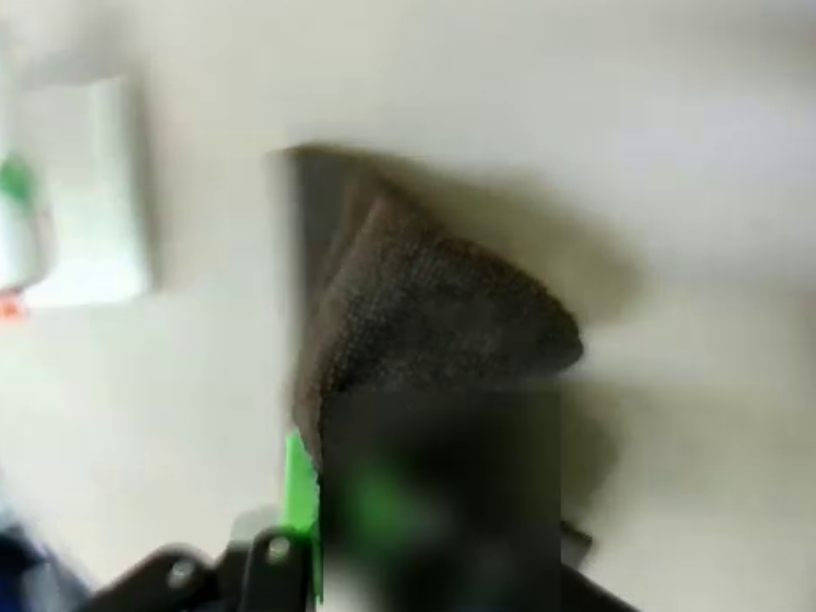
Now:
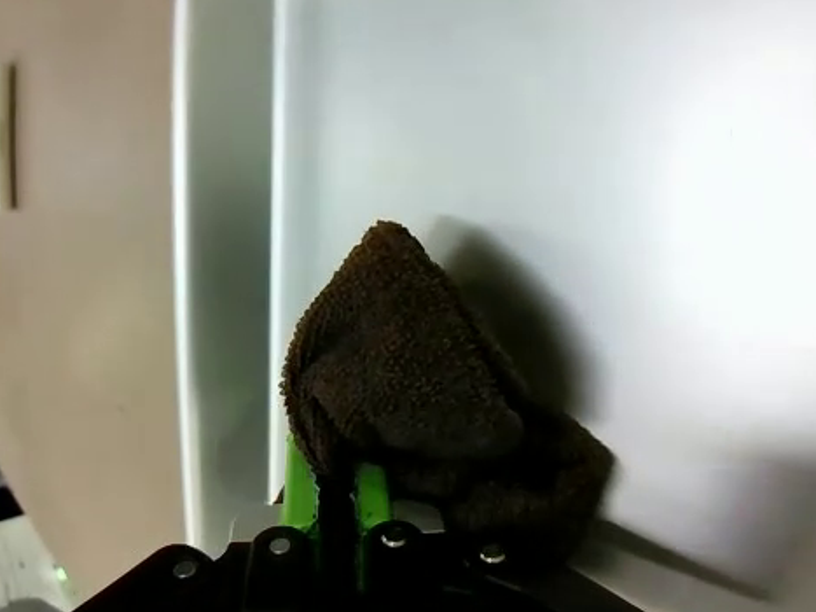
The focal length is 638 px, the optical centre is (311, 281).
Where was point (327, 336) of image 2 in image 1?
moved
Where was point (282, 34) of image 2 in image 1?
out of view
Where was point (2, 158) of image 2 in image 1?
[138, 224]
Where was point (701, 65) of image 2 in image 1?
out of view
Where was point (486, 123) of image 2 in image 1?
out of view
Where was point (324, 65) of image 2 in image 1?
out of view
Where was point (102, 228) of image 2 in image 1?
hidden
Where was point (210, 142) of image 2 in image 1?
out of view
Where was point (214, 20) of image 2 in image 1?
out of view
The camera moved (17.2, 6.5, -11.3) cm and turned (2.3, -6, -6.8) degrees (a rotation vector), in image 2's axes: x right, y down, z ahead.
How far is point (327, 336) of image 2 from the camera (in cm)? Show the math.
Same point in image 1: it moved, so can't triangulate
Depth ≈ 12.9 cm
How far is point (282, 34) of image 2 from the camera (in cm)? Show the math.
Same point in image 1: out of view, so can't triangulate
Depth ≈ 17.3 cm
